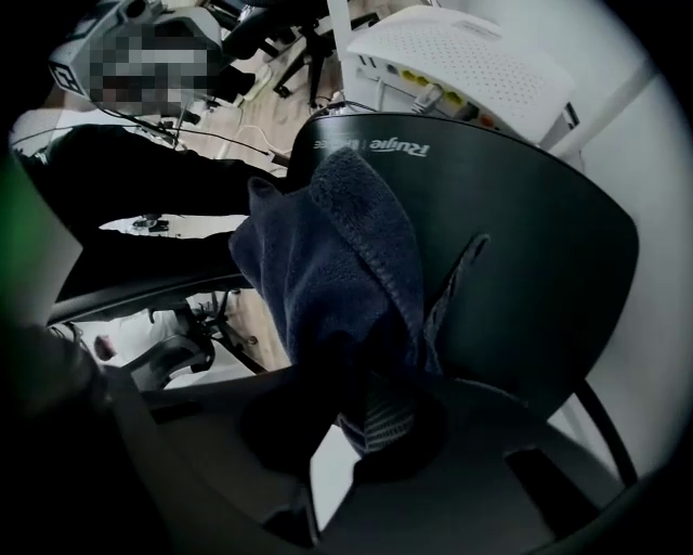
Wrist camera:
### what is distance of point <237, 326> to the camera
114.7 cm

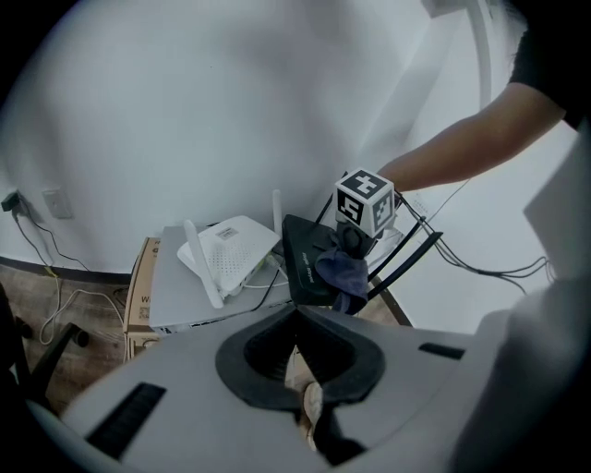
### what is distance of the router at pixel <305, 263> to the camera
25.6 cm

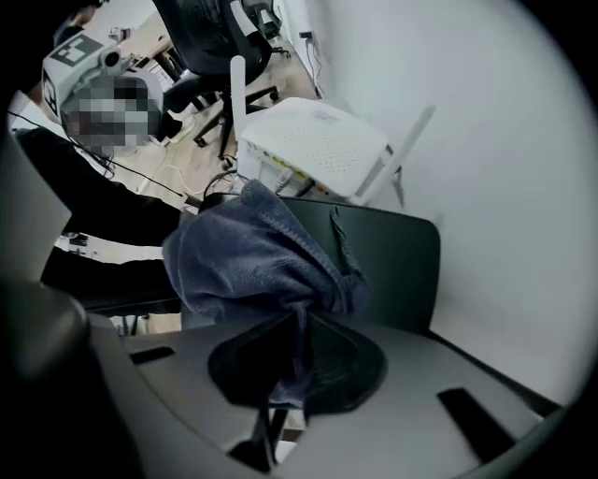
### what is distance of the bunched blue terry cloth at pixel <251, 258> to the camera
10.9 cm

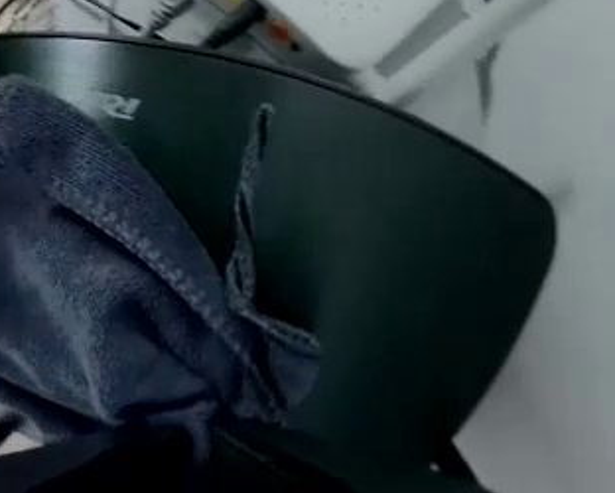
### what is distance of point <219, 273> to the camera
9.4 cm

